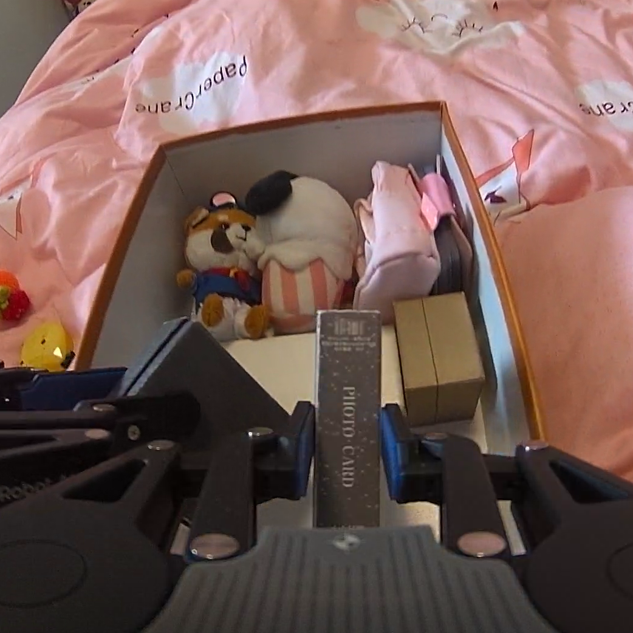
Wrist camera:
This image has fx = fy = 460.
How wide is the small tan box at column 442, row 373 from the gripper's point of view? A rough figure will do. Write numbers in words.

Four centimetres.

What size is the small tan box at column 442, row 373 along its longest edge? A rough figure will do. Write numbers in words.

Eight centimetres.

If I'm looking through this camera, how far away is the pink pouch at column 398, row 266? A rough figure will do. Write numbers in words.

Twenty-six centimetres.

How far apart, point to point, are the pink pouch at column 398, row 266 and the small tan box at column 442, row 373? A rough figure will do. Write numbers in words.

Six centimetres.

